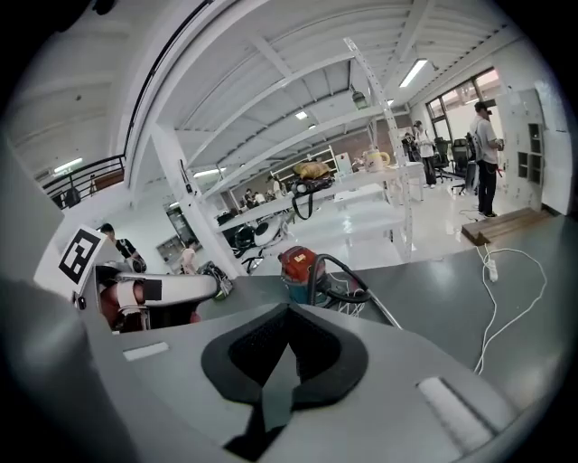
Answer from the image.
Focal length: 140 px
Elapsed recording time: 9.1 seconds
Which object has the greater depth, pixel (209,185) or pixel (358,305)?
Pixel (209,185)
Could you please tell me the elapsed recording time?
9.1 seconds
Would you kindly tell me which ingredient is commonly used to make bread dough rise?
Yeast
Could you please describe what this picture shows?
A wide-angle view from behind a black gripper shows a bright indoor workspace with a grey surface, white shelving and several people in the background.
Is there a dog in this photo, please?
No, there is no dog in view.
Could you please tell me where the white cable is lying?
The white cable is lying on the grey surface, on the right side of the photo.
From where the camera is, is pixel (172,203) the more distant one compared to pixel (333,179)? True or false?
True
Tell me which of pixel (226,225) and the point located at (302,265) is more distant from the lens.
Pixel (226,225)
